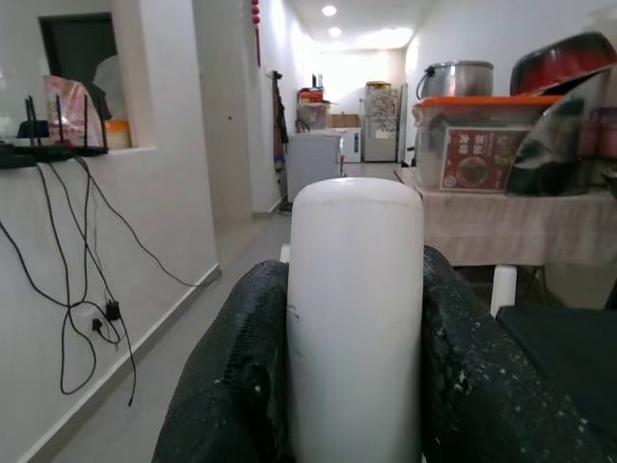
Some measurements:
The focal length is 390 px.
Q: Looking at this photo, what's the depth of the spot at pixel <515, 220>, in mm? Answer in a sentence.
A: In this image, the depth of the spot at pixel <515, 220> is roughly 1029 millimeters.
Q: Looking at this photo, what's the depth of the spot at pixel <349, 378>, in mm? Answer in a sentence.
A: In this image, the depth of the spot at pixel <349, 378> is roughly 68 millimeters.
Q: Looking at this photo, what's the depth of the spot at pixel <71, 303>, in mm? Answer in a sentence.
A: In this image, the depth of the spot at pixel <71, 303> is roughly 1140 millimeters.
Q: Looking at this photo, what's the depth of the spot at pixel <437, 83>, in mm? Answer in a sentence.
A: In this image, the depth of the spot at pixel <437, 83> is roughly 1412 millimeters.
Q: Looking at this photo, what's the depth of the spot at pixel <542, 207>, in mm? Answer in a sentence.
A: In this image, the depth of the spot at pixel <542, 207> is roughly 1010 millimeters.
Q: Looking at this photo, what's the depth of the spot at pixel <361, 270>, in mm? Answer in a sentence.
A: In this image, the depth of the spot at pixel <361, 270> is roughly 69 millimeters.
